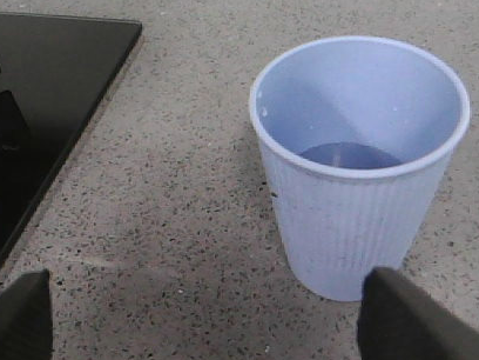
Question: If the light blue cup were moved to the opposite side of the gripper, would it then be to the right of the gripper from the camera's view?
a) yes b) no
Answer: b

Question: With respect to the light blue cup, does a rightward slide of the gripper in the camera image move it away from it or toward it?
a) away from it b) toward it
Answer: b

